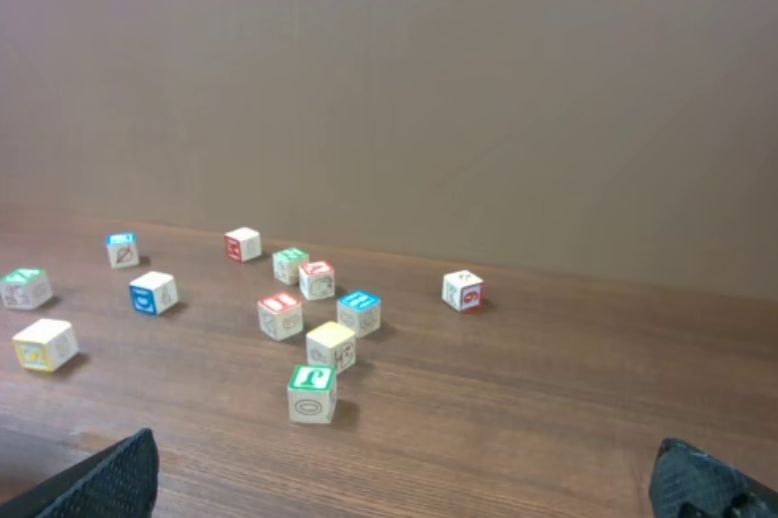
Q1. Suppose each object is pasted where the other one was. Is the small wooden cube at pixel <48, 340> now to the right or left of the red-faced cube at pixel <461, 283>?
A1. right

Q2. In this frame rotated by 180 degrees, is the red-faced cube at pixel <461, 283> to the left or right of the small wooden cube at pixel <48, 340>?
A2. left

